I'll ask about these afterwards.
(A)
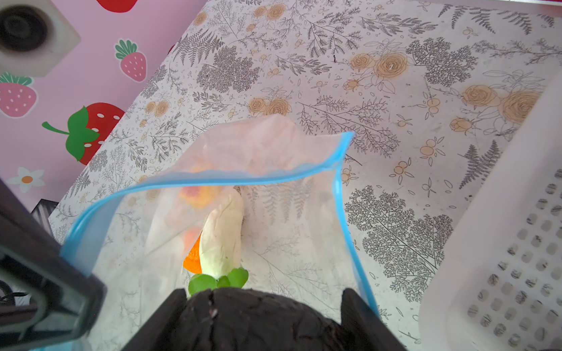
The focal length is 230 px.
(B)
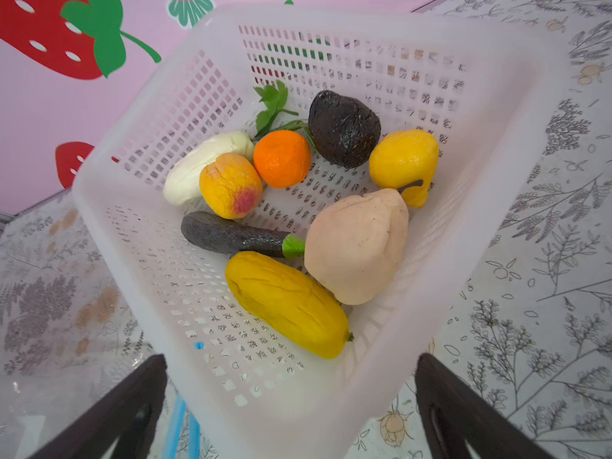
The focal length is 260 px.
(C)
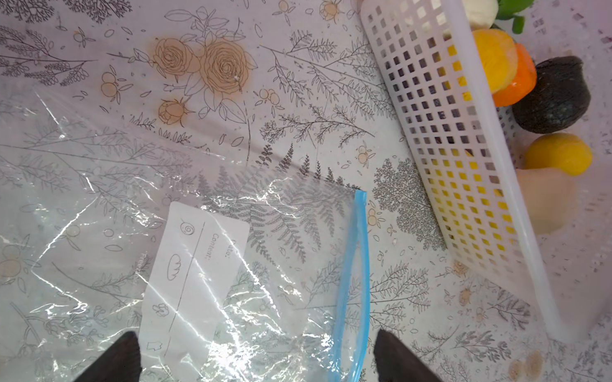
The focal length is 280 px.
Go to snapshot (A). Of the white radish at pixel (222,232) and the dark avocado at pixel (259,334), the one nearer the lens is the dark avocado.
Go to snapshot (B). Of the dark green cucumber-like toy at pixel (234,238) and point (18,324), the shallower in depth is the dark green cucumber-like toy at pixel (234,238).
